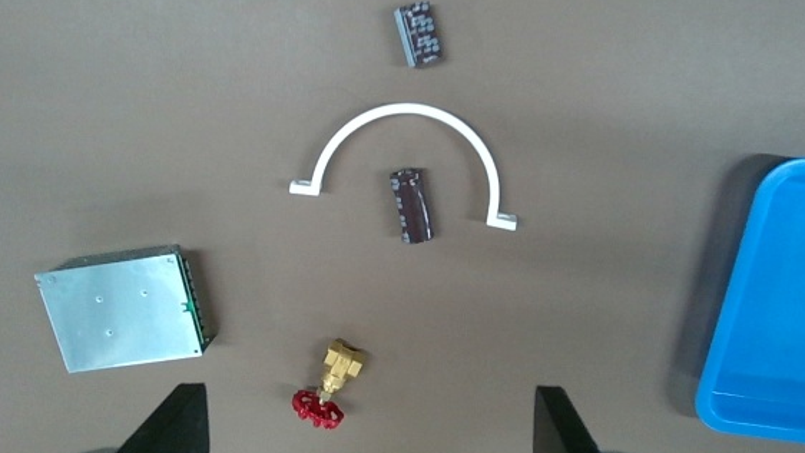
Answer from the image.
Query: if the hand moves 0.2 meters straight ahead, does it still fall short of the grey metal plate seen at (123, 308)
(yes/no)
Result: yes
Query: How far must I translate sideways so my jaws align with the grey metal plate seen at (123, 308), in m? Digits only. Count left as positive.
Result: 0.240
